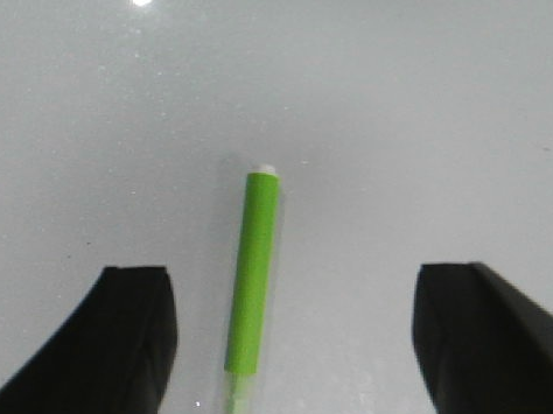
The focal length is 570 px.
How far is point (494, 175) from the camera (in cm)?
30.2
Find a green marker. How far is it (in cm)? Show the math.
Location: (263, 182)
Edge pixels: (234, 297), (265, 300)
Span in the image = sqrt((265 - 234)^2 + (300 - 297)^2) = 31 px
Real span ≈ 1.5 cm
Distance = focal length * real span / span in the image = 570 * 1.5 / 31 = 27.6 cm
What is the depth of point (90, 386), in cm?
7.8
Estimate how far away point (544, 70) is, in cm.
31.6
